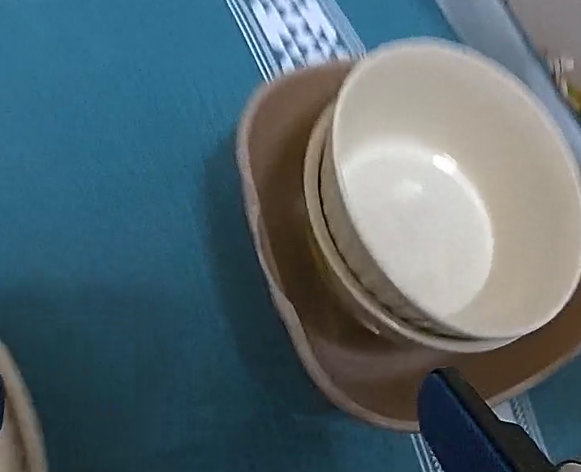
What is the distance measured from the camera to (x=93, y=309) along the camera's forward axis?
8.15 inches

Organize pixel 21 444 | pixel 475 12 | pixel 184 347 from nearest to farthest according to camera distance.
1. pixel 21 444
2. pixel 184 347
3. pixel 475 12

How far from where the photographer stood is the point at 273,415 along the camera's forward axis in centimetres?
20.6

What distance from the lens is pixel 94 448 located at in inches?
7.19

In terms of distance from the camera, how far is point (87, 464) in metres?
0.179

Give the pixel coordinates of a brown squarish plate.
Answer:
(278, 186)

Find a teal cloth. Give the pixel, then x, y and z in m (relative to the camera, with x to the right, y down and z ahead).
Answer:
(67,186), at (-0.108, -0.025, 0.227)

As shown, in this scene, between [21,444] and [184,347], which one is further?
[184,347]

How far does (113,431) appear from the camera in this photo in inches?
7.40

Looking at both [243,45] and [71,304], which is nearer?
[71,304]

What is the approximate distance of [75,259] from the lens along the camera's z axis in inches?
8.41

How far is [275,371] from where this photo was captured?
214 millimetres

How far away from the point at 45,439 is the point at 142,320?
0.225 feet

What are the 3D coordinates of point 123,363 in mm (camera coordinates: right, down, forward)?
(-71, 55, 201)

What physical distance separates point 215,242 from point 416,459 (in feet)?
0.460

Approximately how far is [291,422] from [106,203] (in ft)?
0.439

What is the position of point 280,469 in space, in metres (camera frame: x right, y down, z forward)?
(-0.002, 0.099, 0.197)

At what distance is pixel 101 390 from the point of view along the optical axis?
19.4 centimetres

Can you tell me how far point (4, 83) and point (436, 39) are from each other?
278 millimetres
